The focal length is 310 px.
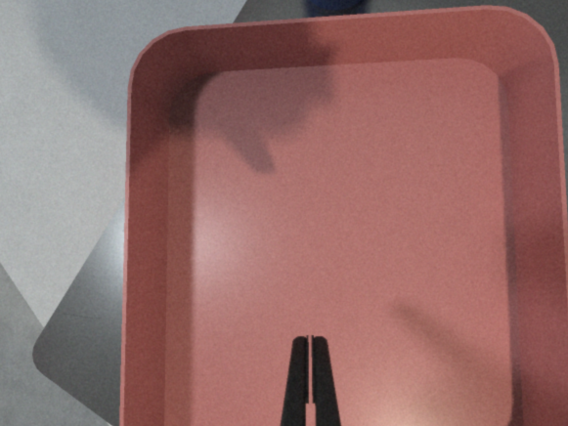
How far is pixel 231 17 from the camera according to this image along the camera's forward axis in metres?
0.23

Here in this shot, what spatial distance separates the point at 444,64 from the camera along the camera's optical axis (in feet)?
0.64

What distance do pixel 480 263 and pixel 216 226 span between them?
164 millimetres

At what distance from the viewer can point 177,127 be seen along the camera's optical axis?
21.7cm

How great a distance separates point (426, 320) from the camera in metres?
0.18

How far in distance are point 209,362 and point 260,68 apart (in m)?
0.19

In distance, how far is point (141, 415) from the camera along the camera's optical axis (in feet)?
0.57

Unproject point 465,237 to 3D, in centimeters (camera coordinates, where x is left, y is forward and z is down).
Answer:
(-11.0, 18.0, 1.5)

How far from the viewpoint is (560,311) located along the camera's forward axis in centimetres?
13.7

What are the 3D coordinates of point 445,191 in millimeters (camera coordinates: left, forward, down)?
(-99, 185, -13)

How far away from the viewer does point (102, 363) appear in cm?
20.9

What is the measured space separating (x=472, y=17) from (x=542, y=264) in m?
0.13

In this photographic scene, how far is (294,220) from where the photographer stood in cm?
19.8
